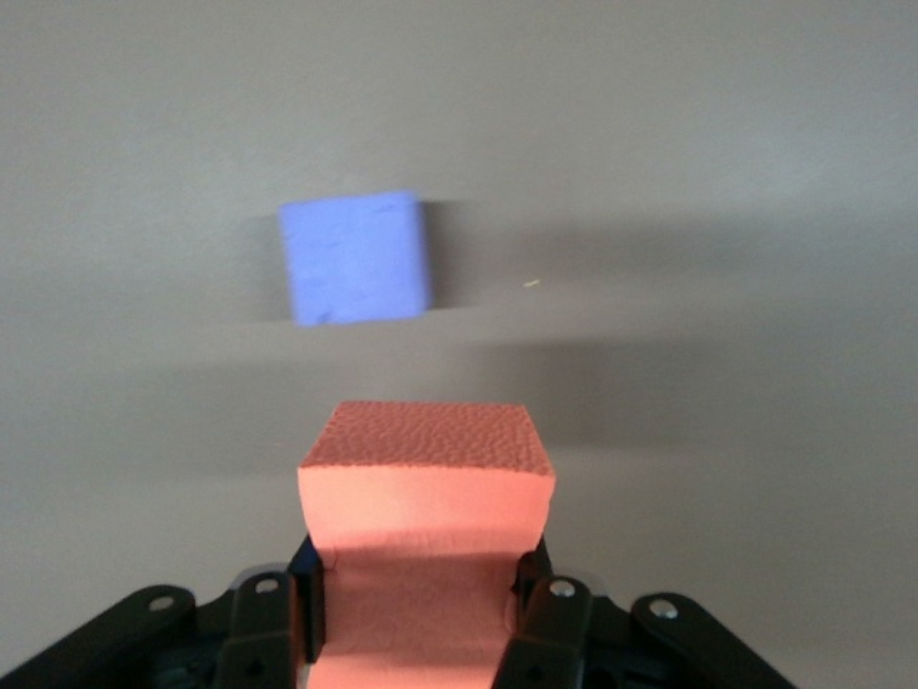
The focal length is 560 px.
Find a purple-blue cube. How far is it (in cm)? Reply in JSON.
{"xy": [356, 259], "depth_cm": 26.2}
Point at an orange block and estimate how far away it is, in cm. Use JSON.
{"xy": [426, 474], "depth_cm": 13.2}
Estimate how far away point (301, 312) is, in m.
0.266
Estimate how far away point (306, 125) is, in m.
0.303
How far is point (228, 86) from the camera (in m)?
0.299
